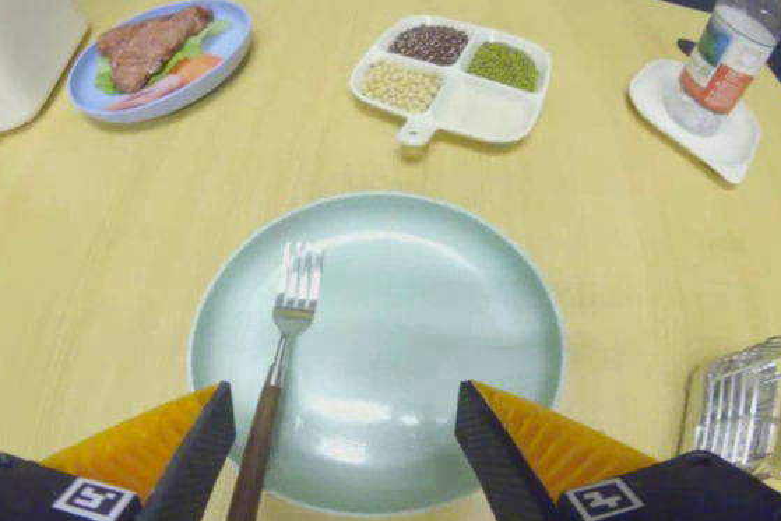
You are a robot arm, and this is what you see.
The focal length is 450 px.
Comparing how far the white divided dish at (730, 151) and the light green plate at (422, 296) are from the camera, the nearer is the light green plate.
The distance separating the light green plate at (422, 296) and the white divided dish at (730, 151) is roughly 0.342 m.
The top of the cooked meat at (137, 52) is 0.052 m above the table.
